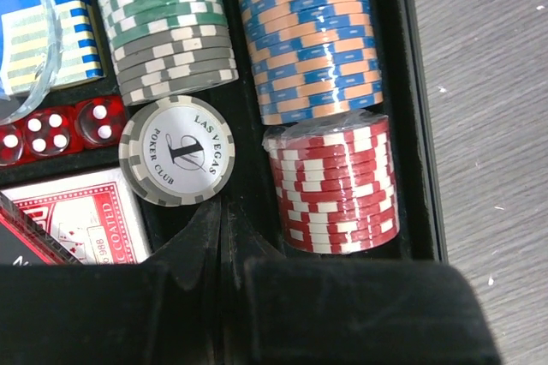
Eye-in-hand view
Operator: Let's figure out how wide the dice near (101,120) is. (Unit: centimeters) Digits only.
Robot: 1.9
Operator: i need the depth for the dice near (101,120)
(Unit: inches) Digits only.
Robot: 5.2
